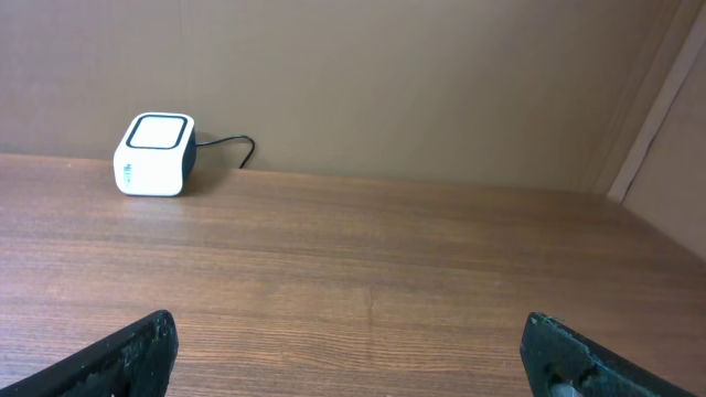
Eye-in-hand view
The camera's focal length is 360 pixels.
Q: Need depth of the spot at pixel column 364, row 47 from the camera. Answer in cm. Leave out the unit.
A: 56.0
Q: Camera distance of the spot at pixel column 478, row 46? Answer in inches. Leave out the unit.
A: 22.2
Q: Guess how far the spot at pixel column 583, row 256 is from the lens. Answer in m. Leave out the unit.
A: 0.481
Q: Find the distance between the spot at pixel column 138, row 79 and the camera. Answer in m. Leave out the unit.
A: 0.569
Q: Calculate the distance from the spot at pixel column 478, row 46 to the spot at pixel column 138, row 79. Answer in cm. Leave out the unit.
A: 54.5
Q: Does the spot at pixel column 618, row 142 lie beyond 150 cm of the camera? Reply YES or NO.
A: NO
